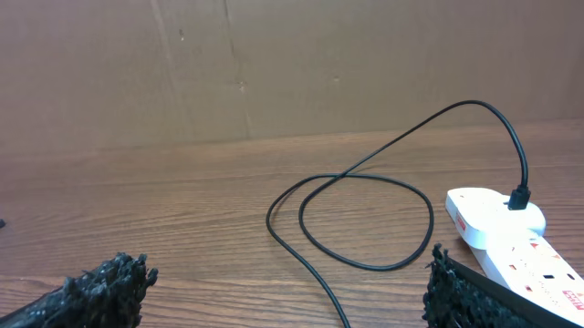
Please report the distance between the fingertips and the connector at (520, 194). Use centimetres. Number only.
27.8
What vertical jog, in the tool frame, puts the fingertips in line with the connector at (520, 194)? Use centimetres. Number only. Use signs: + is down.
6.9
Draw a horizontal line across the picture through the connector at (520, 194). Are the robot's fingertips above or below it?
below
